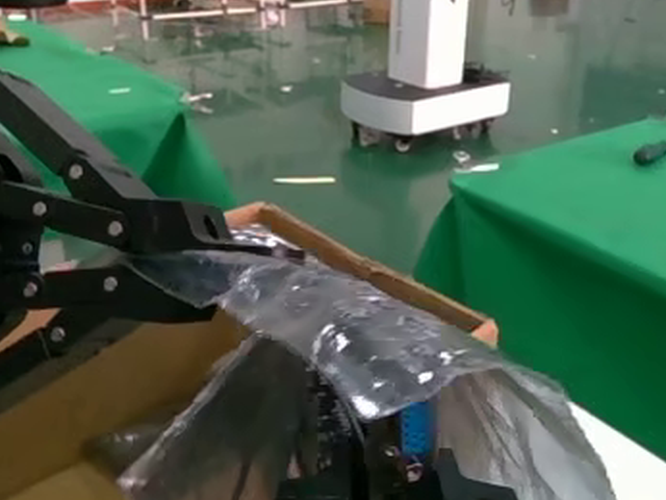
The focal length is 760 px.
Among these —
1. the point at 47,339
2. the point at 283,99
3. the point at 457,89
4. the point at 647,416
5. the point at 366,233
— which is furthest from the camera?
the point at 283,99

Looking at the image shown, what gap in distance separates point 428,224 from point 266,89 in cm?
183.2

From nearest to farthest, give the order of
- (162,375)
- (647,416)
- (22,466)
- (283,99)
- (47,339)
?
1. (47,339)
2. (22,466)
3. (162,375)
4. (647,416)
5. (283,99)

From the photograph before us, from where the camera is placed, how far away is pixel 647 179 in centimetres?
111.9

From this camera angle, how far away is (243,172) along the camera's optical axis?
121.19 inches

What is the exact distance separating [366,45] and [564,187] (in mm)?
4193

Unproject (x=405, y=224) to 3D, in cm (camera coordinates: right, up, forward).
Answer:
(25.4, 9.4, 265.2)

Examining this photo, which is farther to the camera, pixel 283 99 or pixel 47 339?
pixel 283 99

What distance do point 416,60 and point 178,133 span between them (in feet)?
6.296

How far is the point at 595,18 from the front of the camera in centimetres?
568.9

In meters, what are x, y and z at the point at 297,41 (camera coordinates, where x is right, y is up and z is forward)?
(-0.248, 1.460, 5.190)

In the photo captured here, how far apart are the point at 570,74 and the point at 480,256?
3.637 m

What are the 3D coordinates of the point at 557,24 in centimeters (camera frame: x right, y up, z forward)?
(170.0, 171.4, 556.0)

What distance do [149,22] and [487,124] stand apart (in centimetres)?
322.8

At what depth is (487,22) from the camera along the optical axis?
549.7 centimetres

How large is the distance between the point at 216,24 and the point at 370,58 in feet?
4.922

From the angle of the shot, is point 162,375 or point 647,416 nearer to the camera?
point 162,375

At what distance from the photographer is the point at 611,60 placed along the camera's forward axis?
465.4 cm

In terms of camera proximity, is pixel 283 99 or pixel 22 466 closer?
pixel 22 466

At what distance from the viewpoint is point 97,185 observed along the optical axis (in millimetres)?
232

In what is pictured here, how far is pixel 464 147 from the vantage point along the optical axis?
3297 millimetres

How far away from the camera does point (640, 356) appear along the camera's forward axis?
0.905 m

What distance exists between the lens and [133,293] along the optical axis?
0.224 meters
